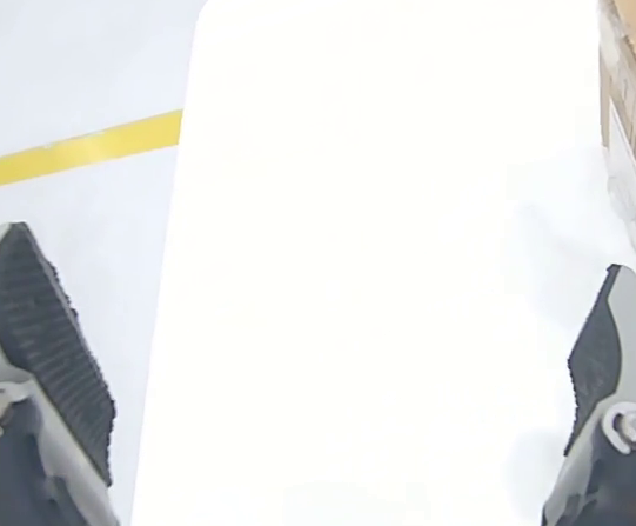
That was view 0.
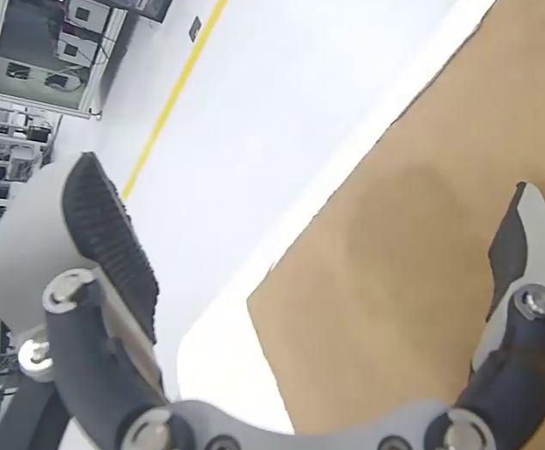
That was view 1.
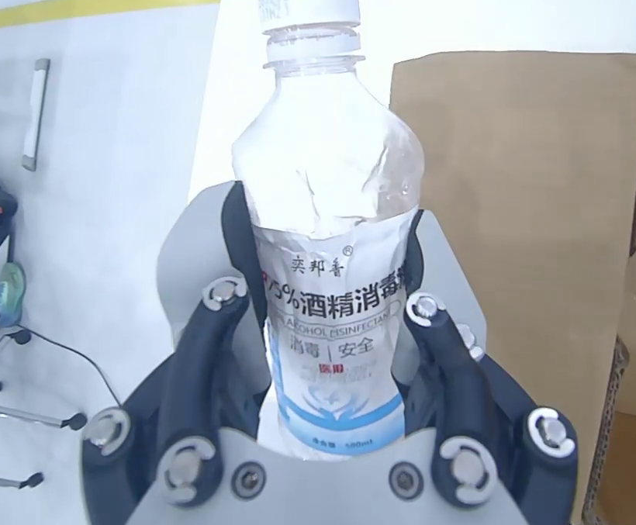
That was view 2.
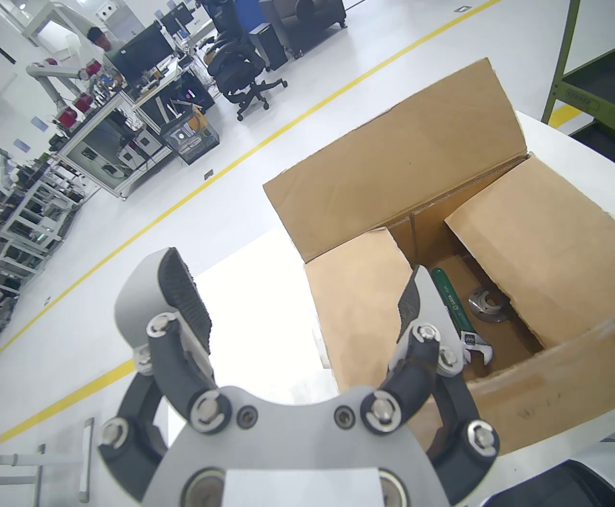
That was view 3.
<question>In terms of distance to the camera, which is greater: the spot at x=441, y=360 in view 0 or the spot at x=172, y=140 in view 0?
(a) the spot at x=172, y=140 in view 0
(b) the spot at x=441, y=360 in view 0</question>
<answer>a</answer>
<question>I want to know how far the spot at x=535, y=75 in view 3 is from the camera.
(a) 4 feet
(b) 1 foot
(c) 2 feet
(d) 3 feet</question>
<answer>a</answer>
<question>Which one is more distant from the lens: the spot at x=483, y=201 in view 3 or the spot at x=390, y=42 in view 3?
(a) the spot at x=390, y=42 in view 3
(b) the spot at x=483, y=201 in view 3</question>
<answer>a</answer>
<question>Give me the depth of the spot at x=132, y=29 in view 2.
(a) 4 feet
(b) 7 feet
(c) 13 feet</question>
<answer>a</answer>
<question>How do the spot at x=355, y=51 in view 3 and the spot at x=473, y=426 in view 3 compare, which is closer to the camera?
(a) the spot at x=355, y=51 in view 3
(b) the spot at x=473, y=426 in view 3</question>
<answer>b</answer>
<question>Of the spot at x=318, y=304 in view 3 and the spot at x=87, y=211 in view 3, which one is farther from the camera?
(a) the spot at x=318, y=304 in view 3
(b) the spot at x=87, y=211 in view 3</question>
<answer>b</answer>
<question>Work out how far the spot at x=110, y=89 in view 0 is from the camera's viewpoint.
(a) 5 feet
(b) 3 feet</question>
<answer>a</answer>
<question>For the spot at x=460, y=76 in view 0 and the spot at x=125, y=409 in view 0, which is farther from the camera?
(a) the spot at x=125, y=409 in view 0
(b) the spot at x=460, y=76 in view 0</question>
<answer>a</answer>
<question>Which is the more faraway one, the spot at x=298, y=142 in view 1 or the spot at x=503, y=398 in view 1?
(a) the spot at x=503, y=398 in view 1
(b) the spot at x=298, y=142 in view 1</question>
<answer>b</answer>
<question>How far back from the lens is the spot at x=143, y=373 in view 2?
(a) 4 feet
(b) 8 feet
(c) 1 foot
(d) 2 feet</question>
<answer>a</answer>
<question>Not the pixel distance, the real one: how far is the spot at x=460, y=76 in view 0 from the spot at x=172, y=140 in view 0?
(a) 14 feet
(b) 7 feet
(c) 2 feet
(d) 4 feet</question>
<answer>d</answer>
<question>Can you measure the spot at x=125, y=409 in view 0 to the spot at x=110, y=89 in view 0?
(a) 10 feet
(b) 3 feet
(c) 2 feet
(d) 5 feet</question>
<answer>b</answer>
